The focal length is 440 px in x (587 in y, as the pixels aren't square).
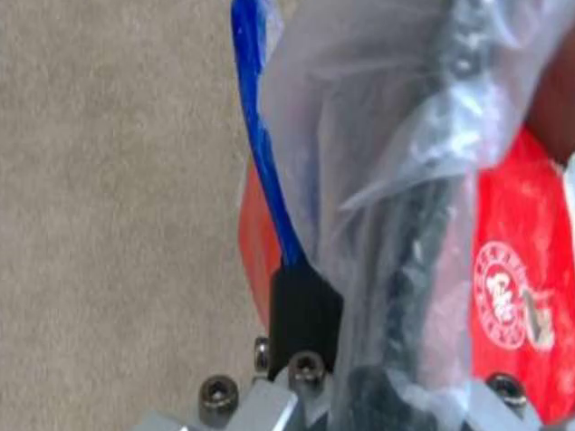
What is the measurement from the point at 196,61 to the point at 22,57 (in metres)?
0.17

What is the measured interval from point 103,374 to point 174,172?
0.16 m

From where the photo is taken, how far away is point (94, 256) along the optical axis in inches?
16.42

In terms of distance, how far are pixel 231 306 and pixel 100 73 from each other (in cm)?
21.8

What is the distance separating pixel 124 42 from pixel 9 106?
0.385 ft

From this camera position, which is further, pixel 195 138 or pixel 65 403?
pixel 195 138

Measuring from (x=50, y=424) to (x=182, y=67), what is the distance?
0.950 ft

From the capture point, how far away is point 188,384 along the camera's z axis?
1.387 ft

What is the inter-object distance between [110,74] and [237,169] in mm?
144

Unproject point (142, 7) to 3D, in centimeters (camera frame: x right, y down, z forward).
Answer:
(-15.1, -16.2, 47.1)

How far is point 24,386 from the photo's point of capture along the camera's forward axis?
1.254ft

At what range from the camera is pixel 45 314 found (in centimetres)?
39.7

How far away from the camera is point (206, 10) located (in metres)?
0.49

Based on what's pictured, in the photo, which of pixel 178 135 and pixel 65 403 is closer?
pixel 65 403

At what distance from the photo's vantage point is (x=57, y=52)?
438 millimetres

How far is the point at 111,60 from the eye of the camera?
0.45m

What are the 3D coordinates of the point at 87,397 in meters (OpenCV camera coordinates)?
(-0.184, 0.125, 0.395)

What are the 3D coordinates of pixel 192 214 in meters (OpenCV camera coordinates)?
(-0.097, 0.000, 0.450)

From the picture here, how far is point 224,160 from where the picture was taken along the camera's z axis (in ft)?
1.54

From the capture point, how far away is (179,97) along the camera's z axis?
18.39 inches
